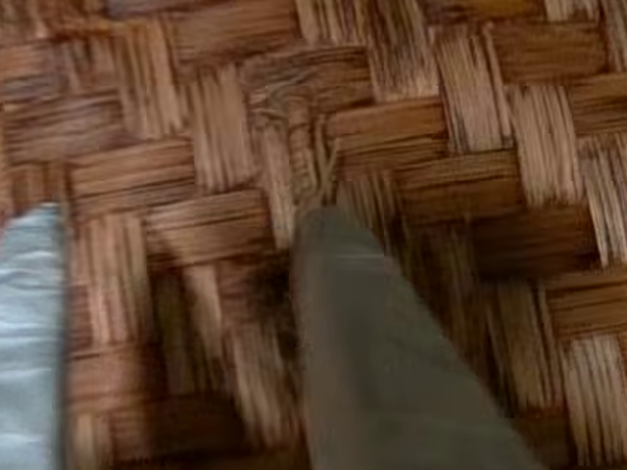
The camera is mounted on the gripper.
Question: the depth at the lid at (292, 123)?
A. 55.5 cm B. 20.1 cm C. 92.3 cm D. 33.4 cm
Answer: B

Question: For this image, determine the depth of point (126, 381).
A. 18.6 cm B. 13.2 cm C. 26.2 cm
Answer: A

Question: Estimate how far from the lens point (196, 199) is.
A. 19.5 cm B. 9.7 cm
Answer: A

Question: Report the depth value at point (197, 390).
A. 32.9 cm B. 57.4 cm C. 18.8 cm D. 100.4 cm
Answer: C

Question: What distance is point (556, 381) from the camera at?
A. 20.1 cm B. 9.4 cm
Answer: A

